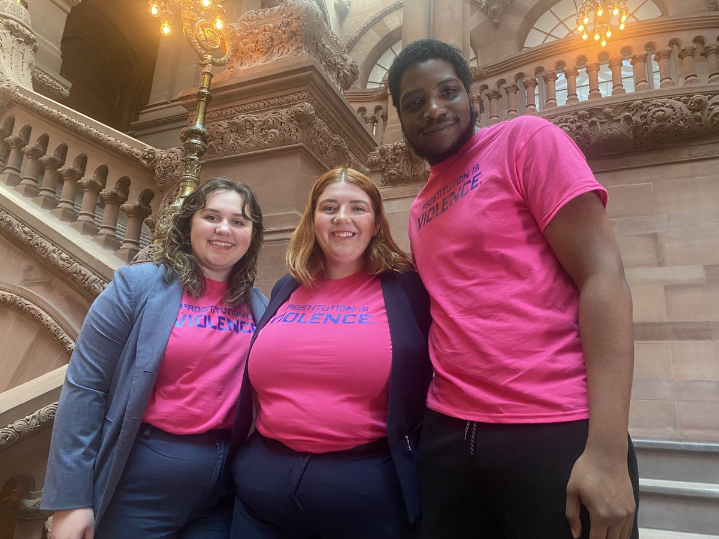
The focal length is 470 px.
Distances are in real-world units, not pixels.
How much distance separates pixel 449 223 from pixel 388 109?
20.4ft

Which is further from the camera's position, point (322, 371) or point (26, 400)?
point (26, 400)

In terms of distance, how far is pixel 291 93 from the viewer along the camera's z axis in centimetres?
358

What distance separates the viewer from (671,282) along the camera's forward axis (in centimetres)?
495

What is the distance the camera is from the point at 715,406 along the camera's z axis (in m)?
4.29

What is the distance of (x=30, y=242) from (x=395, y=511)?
4944 mm

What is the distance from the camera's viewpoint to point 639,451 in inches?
121

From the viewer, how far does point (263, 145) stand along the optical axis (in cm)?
363

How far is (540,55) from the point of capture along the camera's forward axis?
6551mm

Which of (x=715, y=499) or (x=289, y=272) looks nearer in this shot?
(x=289, y=272)

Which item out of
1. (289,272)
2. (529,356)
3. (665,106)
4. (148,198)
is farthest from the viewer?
(665,106)

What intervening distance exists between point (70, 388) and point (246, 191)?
3.25ft

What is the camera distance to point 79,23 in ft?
49.3

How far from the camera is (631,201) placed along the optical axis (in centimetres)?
540

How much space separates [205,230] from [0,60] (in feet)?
21.0

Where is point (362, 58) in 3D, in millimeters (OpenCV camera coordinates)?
(99, -6359, 14047)

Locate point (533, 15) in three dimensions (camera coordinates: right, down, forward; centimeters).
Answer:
(478, -696, 1280)

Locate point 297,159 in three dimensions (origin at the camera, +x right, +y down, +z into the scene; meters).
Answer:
(-0.47, -0.84, 3.53)

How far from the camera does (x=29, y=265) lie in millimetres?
4957

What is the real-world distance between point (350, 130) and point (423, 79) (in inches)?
108

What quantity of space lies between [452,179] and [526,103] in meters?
6.04

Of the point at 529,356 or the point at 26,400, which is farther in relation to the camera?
the point at 26,400

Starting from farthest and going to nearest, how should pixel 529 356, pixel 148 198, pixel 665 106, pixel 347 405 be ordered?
1. pixel 665 106
2. pixel 148 198
3. pixel 347 405
4. pixel 529 356
